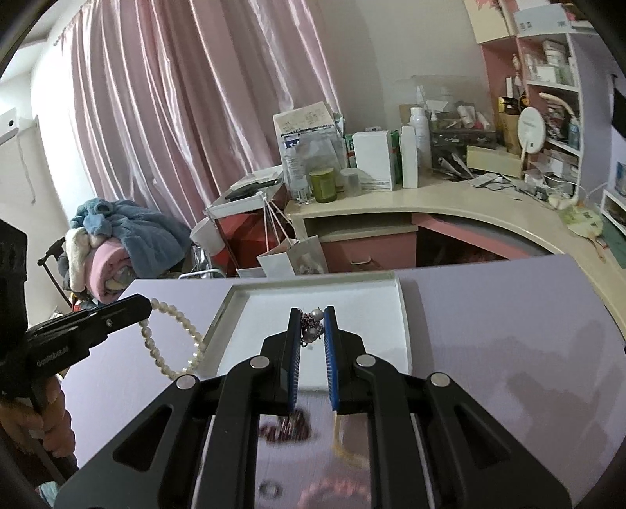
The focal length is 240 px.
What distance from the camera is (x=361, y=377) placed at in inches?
2.95

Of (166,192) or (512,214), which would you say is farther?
(166,192)

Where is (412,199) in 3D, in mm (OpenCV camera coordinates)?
(291, -161, 652)

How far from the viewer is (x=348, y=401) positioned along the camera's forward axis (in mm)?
66

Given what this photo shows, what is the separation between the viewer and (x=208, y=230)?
71.3cm

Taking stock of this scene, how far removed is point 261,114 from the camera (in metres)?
0.898

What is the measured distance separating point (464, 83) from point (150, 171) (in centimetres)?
160.9

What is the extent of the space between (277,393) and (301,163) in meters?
0.710

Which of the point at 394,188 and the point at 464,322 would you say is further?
the point at 394,188

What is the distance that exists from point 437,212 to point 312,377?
1.753 ft

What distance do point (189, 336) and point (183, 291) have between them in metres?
0.163

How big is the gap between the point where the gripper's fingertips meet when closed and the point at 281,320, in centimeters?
26.1

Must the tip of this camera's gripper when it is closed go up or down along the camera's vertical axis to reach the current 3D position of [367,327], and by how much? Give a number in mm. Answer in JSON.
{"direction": "down", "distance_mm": 66}

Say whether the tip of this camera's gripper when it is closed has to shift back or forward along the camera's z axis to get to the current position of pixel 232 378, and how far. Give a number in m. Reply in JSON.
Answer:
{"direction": "back", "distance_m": 0.059}

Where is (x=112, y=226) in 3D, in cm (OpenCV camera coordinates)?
(-95.3, -13.5, 84.8)

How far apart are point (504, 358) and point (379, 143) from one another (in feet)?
2.071

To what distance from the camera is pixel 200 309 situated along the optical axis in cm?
44.2

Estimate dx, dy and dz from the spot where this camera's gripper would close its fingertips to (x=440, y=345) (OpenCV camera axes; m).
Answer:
(0.166, 0.083, 0.139)

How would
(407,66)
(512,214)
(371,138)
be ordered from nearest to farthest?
(512,214) → (371,138) → (407,66)

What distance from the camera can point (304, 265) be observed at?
76.0cm

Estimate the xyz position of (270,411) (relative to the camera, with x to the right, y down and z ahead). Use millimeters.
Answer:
(-14, 51, 66)

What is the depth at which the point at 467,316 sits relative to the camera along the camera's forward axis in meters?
0.289

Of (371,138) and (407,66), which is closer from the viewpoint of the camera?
(371,138)

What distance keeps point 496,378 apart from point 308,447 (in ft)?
0.776

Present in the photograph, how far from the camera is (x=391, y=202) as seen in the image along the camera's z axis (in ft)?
2.178

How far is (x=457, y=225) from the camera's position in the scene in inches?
23.03

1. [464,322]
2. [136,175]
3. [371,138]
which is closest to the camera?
[464,322]
